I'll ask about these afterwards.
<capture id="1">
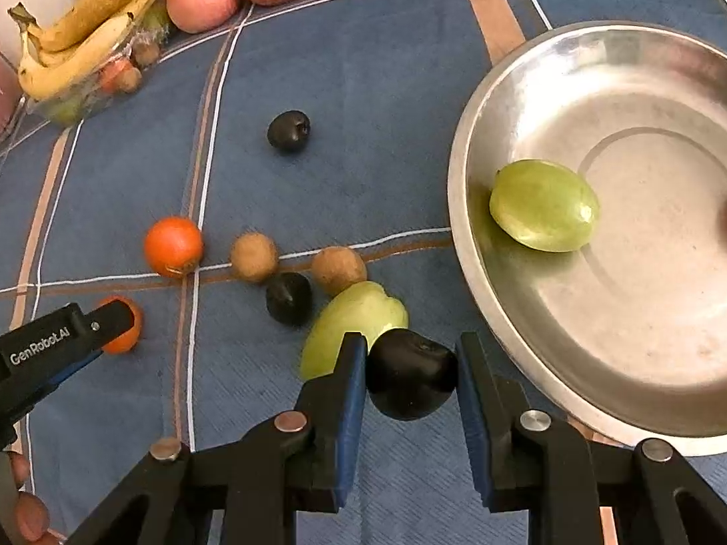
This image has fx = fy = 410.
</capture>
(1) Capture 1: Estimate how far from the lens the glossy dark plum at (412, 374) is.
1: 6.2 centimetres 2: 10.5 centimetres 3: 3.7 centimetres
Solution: 2
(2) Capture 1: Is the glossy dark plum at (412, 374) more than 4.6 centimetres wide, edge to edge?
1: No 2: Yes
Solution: 1
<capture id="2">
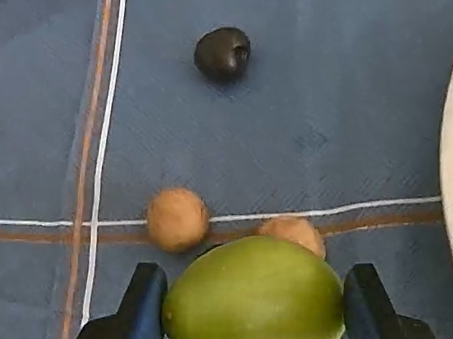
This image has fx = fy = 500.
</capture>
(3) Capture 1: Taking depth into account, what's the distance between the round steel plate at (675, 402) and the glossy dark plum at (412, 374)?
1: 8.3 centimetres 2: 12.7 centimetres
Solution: 2
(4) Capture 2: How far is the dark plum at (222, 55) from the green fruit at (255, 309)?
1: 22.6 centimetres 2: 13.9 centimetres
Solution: 2
